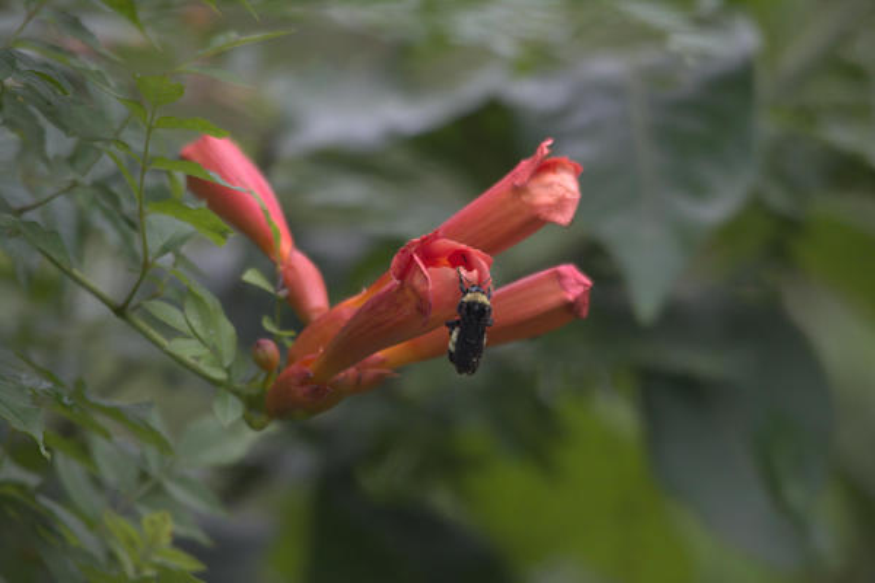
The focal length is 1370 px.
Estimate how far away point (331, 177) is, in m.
0.47
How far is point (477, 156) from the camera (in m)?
0.51
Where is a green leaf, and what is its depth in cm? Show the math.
Location: (658, 155)
Opposite edges: (638, 315), (710, 29)
Size in the image = sqrt((710 - 638)^2 + (315 - 29)^2) = 295 px
Real size ≈ 9.3 cm
Distance from the camera = focal length * real size / size in the image = 1370 * 9.3 / 295 = 43.2 cm
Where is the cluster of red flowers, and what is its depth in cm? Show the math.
Location: (407, 282)
Opposite edges: (285, 284), (585, 276)
Size in the image = sqrt((585 - 285)^2 + (284 - 276)^2) = 300 px
Real size ≈ 5.5 cm
Distance from the camera = focal length * real size / size in the image = 1370 * 5.5 / 300 = 25.1 cm
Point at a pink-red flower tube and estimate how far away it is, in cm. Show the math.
Location: (480, 226)
Opposite edges: (288, 360), (579, 165)
Size in the image = sqrt((579 - 288)^2 + (360 - 165)^2) = 350 px
Real size ≈ 6.4 cm
Distance from the camera = focal length * real size / size in the image = 1370 * 6.4 / 350 = 25.1 cm
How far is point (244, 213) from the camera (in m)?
0.27
